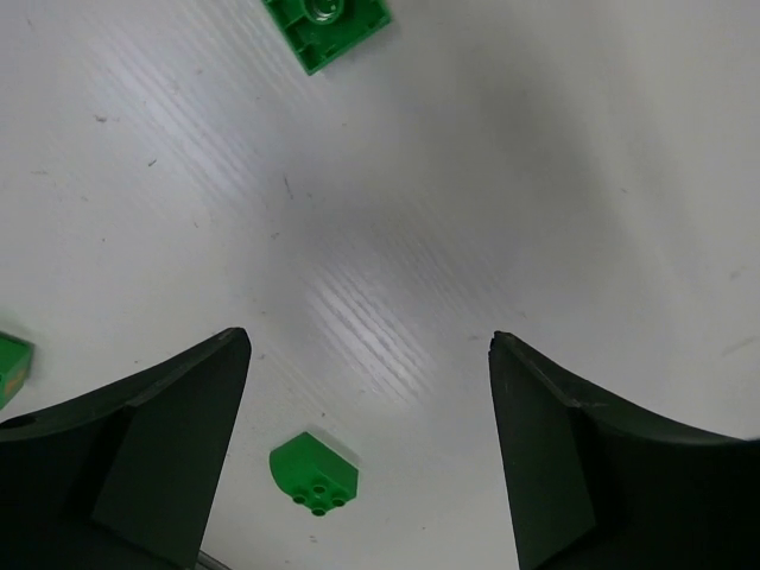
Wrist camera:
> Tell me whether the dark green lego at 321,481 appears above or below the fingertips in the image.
below
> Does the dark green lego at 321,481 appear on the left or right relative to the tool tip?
left
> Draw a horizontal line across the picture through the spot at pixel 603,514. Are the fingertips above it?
yes
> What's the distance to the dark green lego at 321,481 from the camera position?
0.269m
